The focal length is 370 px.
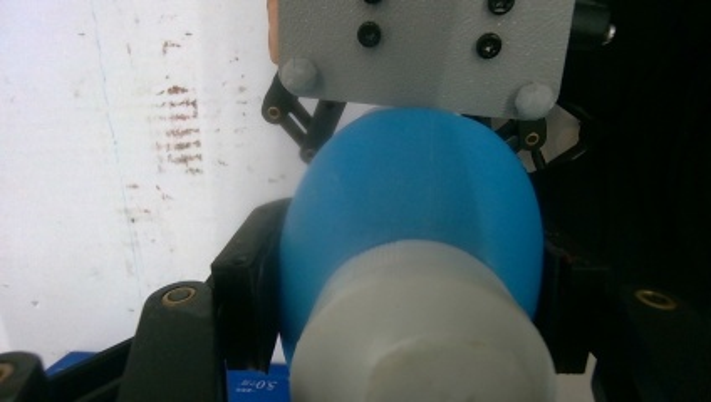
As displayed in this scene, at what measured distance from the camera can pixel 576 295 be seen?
7.3 centimetres

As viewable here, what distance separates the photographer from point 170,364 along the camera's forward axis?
54 mm

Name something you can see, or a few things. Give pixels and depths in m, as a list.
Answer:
- pale grey cap (423,334): 0.048 m
- blue bottle (409,208): 0.073 m

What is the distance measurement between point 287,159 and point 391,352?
287 millimetres

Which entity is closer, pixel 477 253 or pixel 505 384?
pixel 505 384

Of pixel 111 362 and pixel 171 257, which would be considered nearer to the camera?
pixel 111 362

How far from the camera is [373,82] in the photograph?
0.12 m

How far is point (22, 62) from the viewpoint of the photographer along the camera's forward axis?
0.30 meters

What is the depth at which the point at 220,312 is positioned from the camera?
0.07 metres

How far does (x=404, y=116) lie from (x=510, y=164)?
0.03 metres

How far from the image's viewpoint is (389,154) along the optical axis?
0.252 feet

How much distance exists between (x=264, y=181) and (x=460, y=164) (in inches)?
10.52

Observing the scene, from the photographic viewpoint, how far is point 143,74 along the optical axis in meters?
0.30

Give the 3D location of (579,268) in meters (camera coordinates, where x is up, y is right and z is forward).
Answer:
(-0.013, 0.045, 0.072)

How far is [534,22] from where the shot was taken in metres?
0.11

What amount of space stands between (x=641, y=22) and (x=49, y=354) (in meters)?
0.71

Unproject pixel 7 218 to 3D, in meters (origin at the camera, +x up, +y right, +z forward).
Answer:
(-0.015, -0.314, 0.326)

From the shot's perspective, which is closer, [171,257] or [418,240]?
[418,240]
